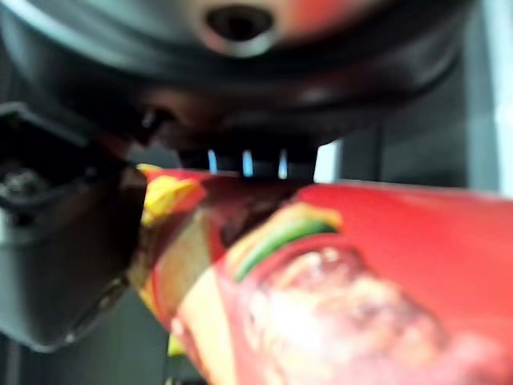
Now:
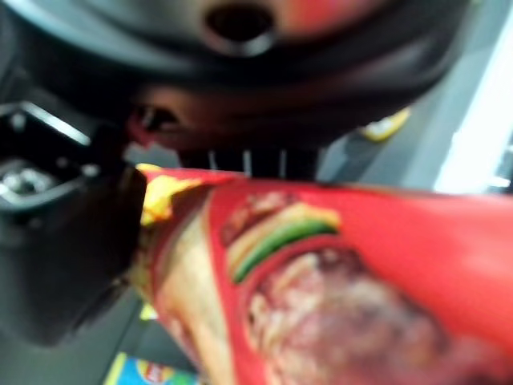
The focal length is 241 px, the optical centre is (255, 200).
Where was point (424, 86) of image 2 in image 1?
on the gripper
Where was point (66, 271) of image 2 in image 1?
on the gripper
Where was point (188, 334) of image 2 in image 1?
on the gripper
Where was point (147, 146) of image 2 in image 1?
on the gripper
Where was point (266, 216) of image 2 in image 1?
moved
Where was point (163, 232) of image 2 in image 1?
on the gripper
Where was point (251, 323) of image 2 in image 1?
moved
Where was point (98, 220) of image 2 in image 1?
on the gripper
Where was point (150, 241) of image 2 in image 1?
on the gripper
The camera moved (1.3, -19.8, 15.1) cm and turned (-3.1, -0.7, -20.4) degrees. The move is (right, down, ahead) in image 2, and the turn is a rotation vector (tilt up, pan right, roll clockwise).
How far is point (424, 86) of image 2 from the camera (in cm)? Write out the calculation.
Match in image 1: it moves with the camera, so can't triangulate
Estimated depth ≈ 5.8 cm
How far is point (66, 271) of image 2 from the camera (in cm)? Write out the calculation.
Match in image 1: it moves with the camera, so can't triangulate
Estimated depth ≈ 7.7 cm
